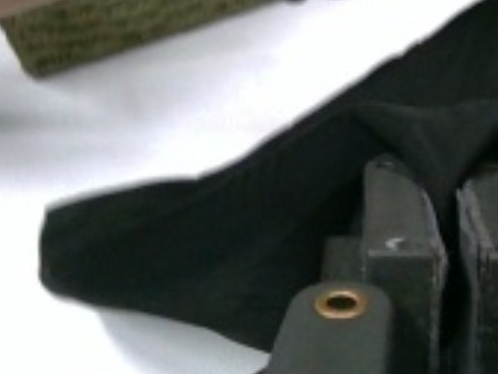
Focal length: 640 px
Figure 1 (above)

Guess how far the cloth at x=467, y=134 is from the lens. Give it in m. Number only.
0.091

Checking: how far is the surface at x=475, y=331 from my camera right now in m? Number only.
0.075

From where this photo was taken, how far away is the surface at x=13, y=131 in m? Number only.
0.342

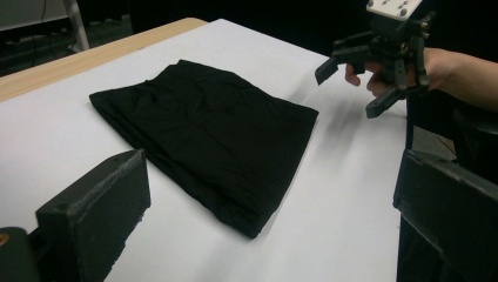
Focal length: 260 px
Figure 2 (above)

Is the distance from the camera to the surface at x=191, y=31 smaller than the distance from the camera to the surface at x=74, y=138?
No.

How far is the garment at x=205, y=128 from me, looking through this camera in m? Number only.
0.335

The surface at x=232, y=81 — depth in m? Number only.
0.423

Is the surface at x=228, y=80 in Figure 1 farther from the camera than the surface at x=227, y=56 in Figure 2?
No.

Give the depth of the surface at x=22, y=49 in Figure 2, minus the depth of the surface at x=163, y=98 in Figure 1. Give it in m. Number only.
1.368

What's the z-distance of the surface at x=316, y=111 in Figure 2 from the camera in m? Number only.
0.404

